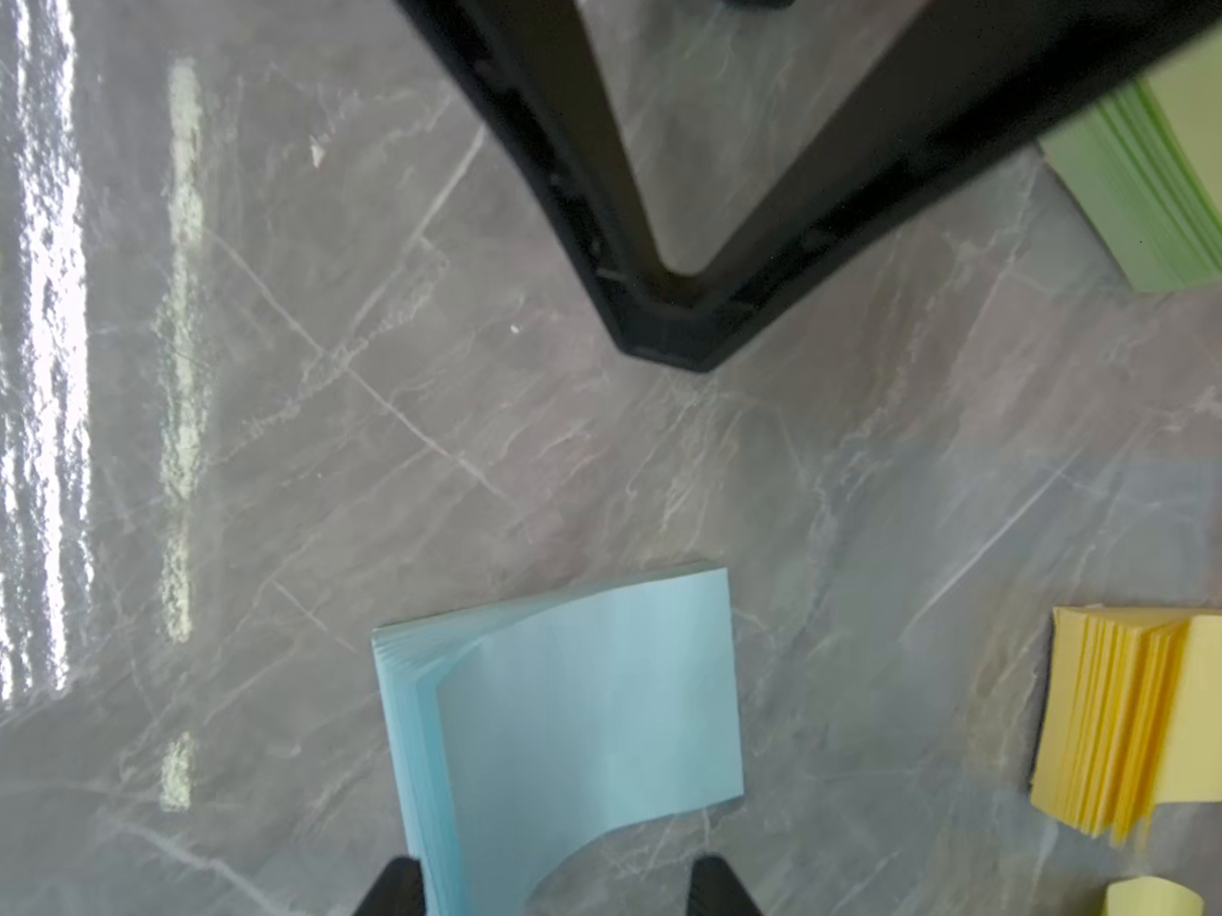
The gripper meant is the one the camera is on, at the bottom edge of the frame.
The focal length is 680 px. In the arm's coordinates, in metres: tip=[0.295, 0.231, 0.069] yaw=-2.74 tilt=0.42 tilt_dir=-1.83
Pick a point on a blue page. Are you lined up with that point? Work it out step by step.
Blue page: at (589, 707)
Spot straight below the gripper: (511, 759)
Error right in the image ≈ 0.019 m
Error up in the image ≈ 0.004 m
Image right, in the arm's axes = (cos(yaw), sin(yaw)) = (cos(-2.74), sin(-2.74)) = (-0.920, -0.391)
Image up, in the arm's axes = (-sin(yaw), cos(yaw)) = (0.391, -0.920)
Move = error right × image right + error up × image up = 0.019 × (-0.920, -0.391) + 0.004 × (0.391, -0.920) = (-0.016, -0.011) m
Target = tip + move = (0.295, 0.231) + (-0.016, -0.011) = (0.279, 0.220) m
Distance to move = √((-0.016)² + (-0.011)²) = 0.019 m
Lined up (within 0.02 m)? 0.019 < 0.02, so yes
